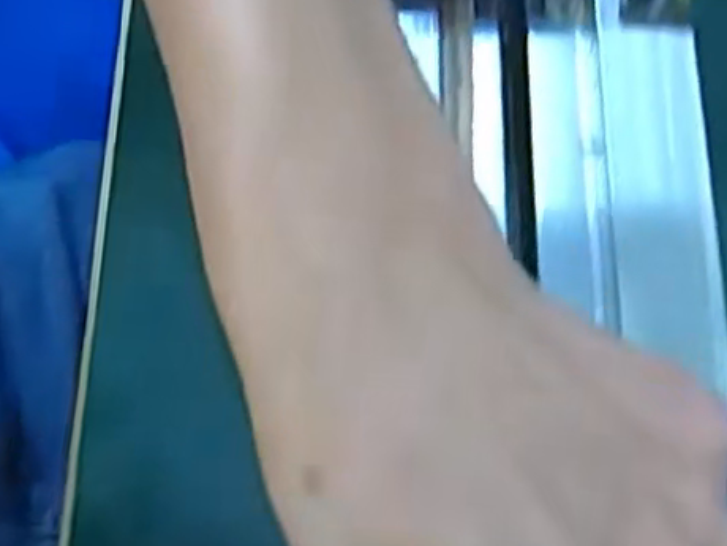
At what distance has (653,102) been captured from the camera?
32.2cm

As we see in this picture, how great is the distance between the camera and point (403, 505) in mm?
184

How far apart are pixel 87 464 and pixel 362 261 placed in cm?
19.7

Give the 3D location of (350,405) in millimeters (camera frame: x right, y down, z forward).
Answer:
(-2, 24, 192)

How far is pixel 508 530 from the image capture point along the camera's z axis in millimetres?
179

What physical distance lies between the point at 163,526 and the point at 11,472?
17.0 centimetres

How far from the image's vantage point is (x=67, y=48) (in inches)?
22.56

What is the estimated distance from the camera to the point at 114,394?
0.361 m

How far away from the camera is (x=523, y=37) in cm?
34.2

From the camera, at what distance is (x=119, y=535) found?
351mm

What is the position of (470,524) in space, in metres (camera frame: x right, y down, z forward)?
(0.019, 0.043, 0.180)

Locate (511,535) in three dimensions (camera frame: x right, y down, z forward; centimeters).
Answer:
(2.6, 4.5, 17.9)

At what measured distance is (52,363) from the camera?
0.509 m

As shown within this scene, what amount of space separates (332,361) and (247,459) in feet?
0.587

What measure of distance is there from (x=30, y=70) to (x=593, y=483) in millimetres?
497

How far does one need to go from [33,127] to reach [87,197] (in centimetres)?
17.8

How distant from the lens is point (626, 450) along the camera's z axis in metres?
0.193
